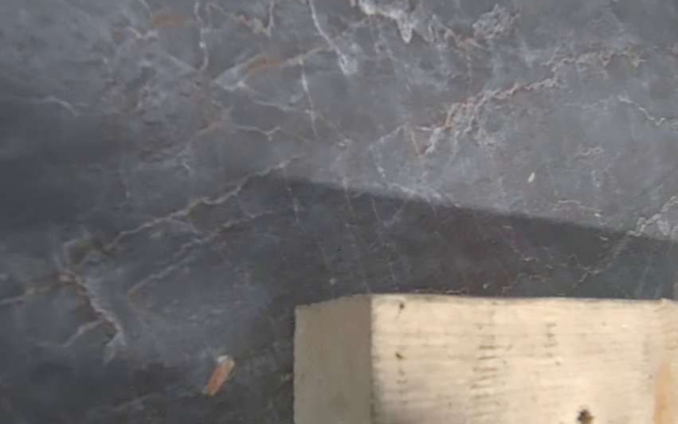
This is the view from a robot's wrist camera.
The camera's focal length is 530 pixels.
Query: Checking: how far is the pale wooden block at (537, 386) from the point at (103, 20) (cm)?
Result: Approximately 12.0 centimeters.
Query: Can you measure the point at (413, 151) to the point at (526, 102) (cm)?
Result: Approximately 5.6 centimeters.
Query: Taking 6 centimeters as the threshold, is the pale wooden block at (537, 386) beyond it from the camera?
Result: Yes.
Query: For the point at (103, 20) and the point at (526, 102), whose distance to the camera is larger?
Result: The point at (526, 102).
